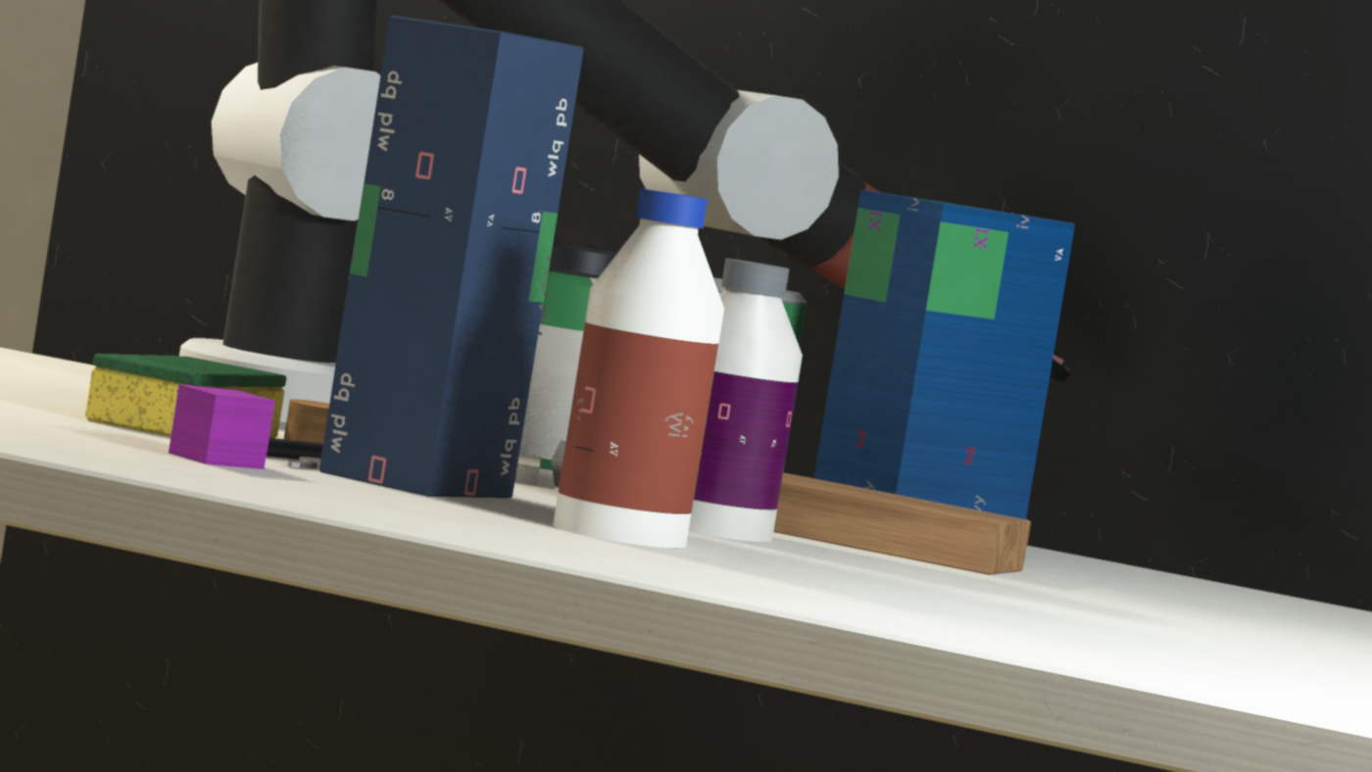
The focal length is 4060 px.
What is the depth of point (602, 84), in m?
2.169
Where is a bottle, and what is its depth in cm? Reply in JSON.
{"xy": [643, 383], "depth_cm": 177.0}
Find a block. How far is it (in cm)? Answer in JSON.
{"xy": [901, 526], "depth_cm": 191.3}
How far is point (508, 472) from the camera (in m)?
1.891
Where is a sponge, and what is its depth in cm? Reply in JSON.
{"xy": [155, 389], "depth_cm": 192.9}
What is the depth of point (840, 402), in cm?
201.4
